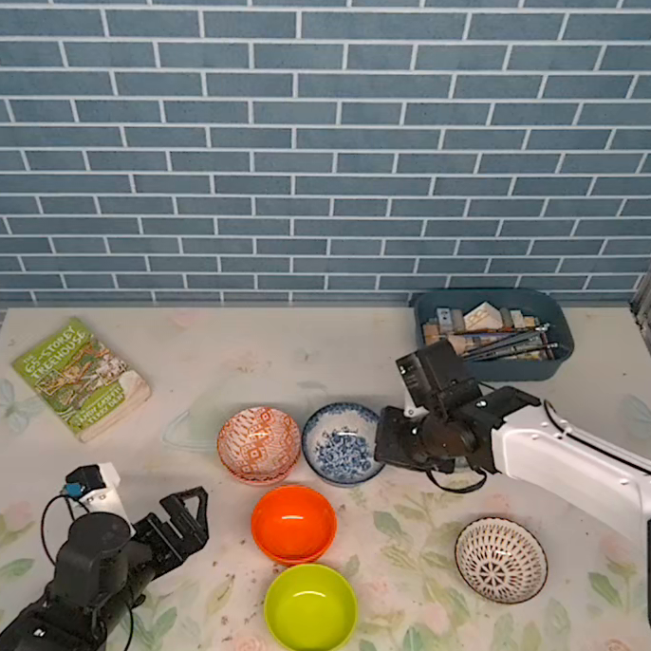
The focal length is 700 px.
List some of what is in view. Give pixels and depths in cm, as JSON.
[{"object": "plain orange bowl", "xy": [292, 525], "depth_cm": 93.4}]
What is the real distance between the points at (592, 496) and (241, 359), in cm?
68.6
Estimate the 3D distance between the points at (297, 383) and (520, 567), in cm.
43.1
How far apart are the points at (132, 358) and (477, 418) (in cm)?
64.8
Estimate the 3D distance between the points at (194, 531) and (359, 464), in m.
0.293
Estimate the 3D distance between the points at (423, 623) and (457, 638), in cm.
4.4
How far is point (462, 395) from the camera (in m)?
0.732
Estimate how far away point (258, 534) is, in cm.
91.5
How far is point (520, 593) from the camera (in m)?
0.881
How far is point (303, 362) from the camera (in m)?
1.157
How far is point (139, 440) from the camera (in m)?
1.060
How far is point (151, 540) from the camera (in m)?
0.740
